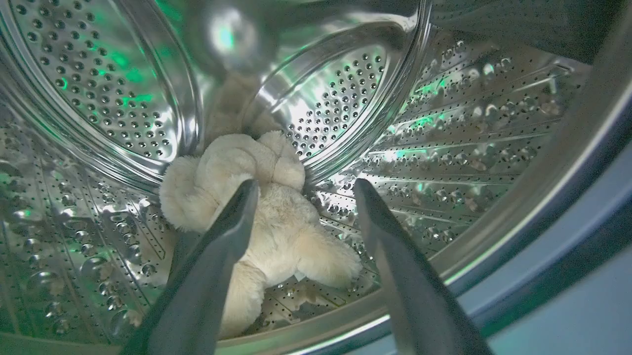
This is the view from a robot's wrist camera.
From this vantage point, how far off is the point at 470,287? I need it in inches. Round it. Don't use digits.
five inches
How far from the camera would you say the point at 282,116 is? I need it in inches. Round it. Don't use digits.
fourteen inches
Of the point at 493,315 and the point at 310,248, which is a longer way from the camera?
the point at 310,248
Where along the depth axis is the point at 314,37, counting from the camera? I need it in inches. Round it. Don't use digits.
twelve inches
